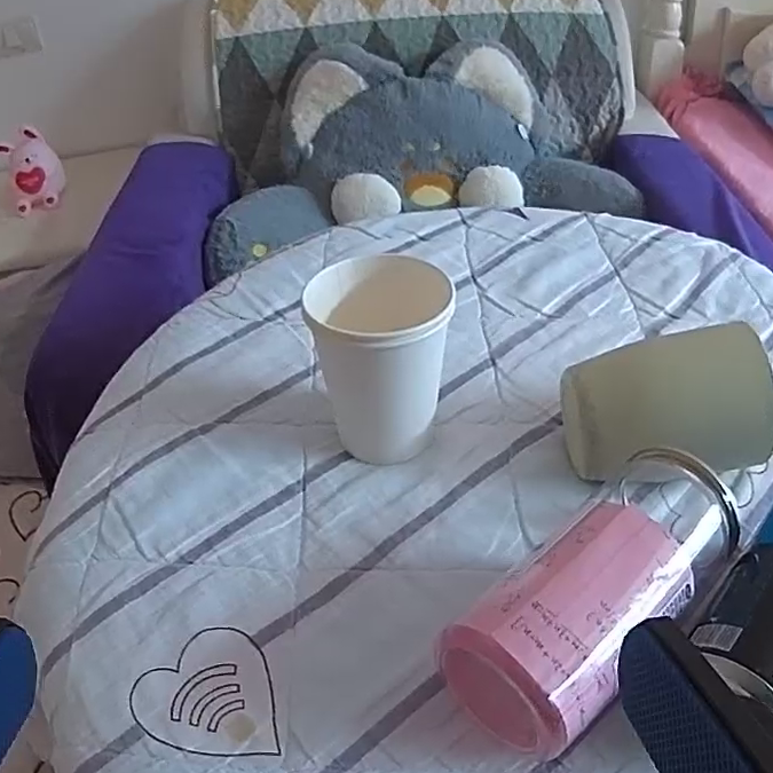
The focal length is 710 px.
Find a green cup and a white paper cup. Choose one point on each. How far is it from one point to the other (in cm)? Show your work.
Green cup: at (671, 400), depth ≈ 30.9 cm
White paper cup: at (383, 353), depth ≈ 31.8 cm
Gap across the image ≈ 14.1 cm
Depth gap = 31.8 - 30.9 = 0.9 cm
Total distance = √(gap across the image² + depth gap²) = √(14.1² + 0.9²) = 14.1 cm
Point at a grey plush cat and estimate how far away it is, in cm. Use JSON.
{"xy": [428, 142], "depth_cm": 94.5}
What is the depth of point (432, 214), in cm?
56.1
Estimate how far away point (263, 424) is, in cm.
40.6
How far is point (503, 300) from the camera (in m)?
0.468
